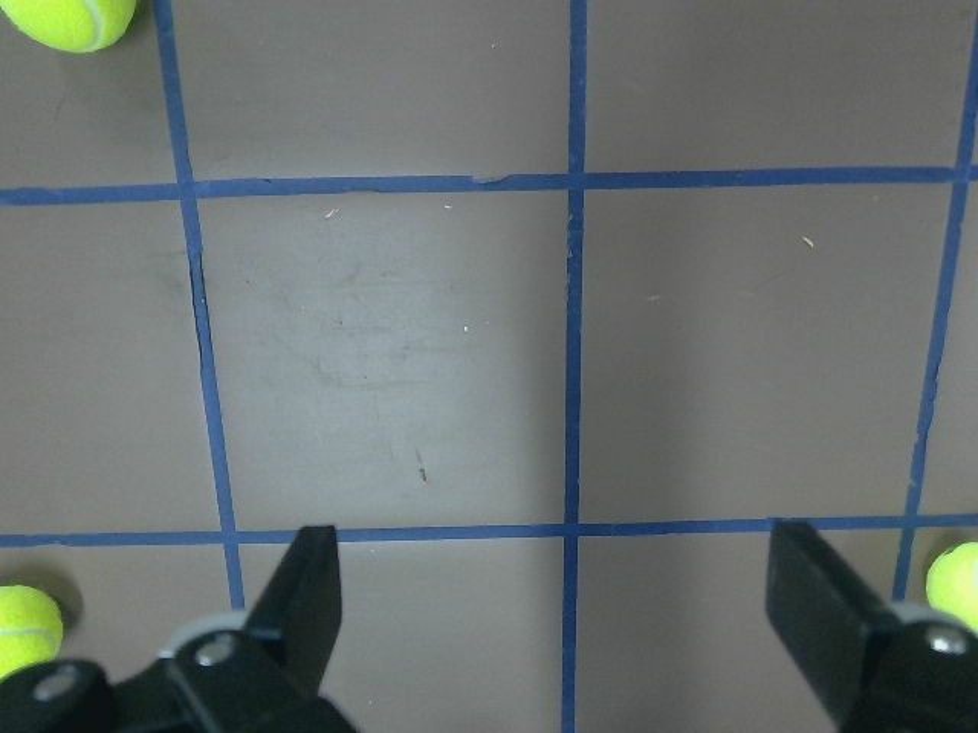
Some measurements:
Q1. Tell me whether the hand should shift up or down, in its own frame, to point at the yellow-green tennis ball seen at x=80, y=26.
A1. Up.

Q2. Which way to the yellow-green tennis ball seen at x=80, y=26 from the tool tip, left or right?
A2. Left.

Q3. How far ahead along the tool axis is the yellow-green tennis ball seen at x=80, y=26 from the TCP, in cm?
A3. 24.6 centimetres.

